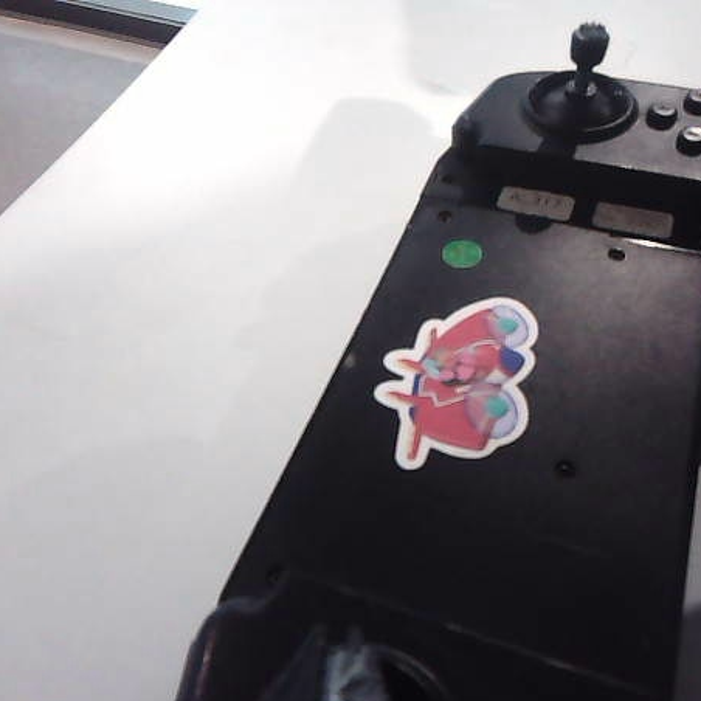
the 3d offset from hand to the red sticker in hand frame
In mm, please. -> right: 21, up: 0, forward: 64
